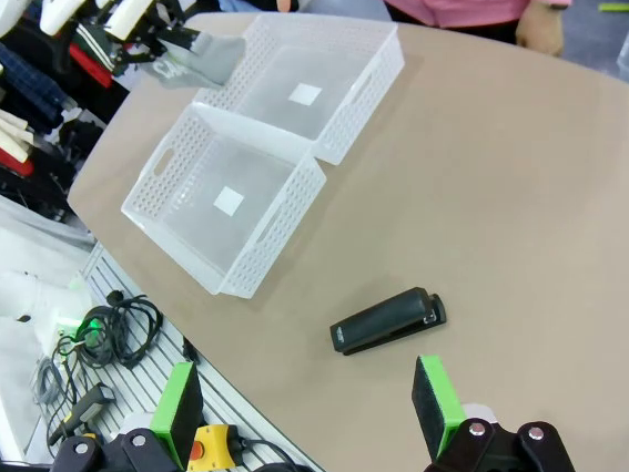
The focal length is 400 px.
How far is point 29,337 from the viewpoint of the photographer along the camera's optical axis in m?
1.825

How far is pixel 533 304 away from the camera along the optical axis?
366 mm

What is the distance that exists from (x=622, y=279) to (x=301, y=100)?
514mm

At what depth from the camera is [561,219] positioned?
380 millimetres

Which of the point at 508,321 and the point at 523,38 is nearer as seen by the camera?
the point at 508,321

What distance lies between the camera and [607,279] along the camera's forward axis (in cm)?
33.5

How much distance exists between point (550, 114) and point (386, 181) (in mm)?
230

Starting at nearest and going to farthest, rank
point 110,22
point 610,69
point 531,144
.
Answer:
point 110,22 < point 531,144 < point 610,69

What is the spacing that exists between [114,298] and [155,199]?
0.330 m

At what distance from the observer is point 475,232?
42.1 cm

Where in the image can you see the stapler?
(389, 319)

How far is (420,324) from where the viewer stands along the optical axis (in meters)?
0.392

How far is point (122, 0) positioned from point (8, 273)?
2.351 feet

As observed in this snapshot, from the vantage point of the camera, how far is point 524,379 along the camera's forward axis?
0.343 metres

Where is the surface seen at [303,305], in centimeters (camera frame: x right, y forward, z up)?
(-1.3, 48.5, -8.4)

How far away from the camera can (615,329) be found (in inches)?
12.38

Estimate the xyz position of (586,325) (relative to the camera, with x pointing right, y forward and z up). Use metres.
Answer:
(0.272, 0.331, -0.085)

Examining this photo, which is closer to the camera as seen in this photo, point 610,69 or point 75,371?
point 75,371
